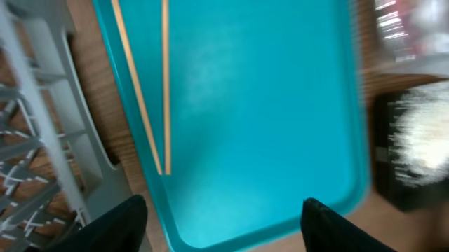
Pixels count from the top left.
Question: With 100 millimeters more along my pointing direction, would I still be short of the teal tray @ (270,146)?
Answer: Yes

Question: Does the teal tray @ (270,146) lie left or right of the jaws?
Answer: Right

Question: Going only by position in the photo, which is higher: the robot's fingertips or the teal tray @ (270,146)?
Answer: The teal tray @ (270,146)

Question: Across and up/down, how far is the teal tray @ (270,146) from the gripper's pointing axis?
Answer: Right by 63 millimeters / down by 91 millimeters

